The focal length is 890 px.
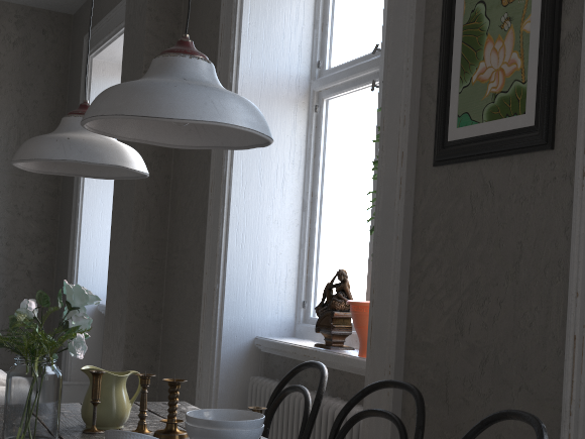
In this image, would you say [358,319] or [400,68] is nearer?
[400,68]

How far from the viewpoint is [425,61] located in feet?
9.03

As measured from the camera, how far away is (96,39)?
22.4 feet

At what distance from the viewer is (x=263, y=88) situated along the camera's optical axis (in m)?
4.24

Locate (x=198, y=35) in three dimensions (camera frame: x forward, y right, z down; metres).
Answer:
(4.78, -0.49, -0.95)

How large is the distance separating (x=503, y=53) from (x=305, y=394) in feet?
3.95

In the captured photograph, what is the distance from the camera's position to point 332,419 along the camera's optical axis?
334 cm

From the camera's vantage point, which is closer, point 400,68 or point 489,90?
point 489,90

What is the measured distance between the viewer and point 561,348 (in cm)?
208

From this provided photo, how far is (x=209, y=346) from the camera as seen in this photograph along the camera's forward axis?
417 cm

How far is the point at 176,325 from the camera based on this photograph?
473cm

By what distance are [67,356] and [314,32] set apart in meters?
3.68

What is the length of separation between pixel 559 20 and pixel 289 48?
2240mm

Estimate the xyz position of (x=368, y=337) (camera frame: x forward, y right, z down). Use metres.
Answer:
(2.87, 0.25, 0.38)

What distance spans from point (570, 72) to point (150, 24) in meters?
3.24

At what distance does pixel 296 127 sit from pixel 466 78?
1.84 metres

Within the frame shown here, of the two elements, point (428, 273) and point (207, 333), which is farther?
point (207, 333)

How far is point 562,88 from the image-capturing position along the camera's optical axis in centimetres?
217

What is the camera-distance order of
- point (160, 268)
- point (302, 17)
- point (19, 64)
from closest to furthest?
1. point (302, 17)
2. point (160, 268)
3. point (19, 64)

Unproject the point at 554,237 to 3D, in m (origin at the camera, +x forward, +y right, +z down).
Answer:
(2.14, 0.64, 0.04)

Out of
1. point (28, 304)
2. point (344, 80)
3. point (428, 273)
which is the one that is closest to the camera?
point (28, 304)

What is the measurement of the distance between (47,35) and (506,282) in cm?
628

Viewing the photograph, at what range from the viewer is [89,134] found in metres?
2.56
